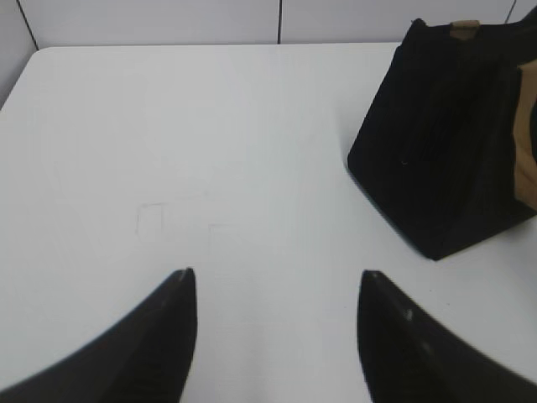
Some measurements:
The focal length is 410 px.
1. Which way is the bag at column 445, row 143, left or right of the gripper jaws?
A. left
B. right
B
2. How far does the arm still need to advance before the fingertips are even with the bag at column 445, row 143?
A. 740 mm
B. 404 mm
C. 220 mm
C
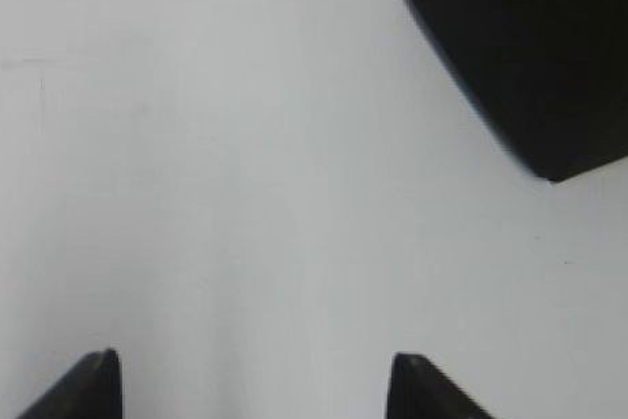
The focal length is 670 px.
3. Which way is the bag at column 566, row 37, left or right of the gripper jaws?
A. right
B. left
A
4. How far does the arm still need to advance before the fingertips are even with the bag at column 566, row 37?
A. 190 mm
B. 97 mm
C. 267 mm
D. 136 mm
A
